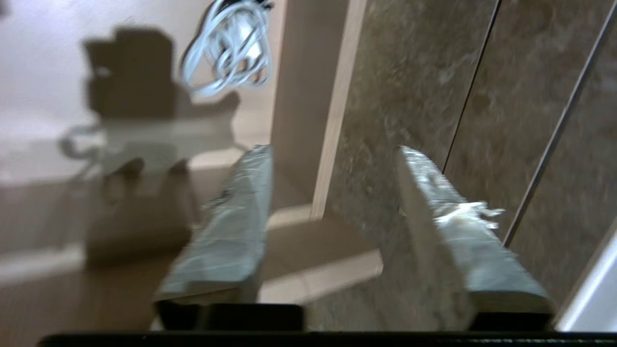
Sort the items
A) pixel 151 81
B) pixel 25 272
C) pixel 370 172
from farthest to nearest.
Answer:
pixel 370 172 → pixel 151 81 → pixel 25 272

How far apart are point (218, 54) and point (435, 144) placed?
0.785ft

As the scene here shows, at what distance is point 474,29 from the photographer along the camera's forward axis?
276 millimetres

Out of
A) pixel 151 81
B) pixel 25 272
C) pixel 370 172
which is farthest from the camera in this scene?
pixel 370 172

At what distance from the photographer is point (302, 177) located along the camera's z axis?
341 mm

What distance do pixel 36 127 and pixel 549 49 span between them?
41.9 centimetres

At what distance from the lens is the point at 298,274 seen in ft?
0.880

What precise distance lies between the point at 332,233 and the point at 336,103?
0.134 m

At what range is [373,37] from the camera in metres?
0.357

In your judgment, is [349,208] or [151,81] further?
[349,208]

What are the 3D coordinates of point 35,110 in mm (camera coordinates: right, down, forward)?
(-230, -54, 258)

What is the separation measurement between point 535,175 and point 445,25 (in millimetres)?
157

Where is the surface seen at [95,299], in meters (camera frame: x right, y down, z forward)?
(-0.152, 0.087, 0.218)

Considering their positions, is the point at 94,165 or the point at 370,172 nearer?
the point at 94,165

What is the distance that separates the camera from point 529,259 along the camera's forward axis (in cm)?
26.7

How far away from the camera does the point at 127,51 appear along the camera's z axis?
0.272 meters

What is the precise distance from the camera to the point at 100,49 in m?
0.262

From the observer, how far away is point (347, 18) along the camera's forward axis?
24.4cm

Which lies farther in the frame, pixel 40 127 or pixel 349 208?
pixel 349 208

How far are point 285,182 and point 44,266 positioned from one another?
219 mm

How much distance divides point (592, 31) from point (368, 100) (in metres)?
0.208

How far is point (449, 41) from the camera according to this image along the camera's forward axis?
0.965 ft

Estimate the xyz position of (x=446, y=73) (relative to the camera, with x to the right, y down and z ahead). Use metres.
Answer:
(0.131, -0.098, 0.302)
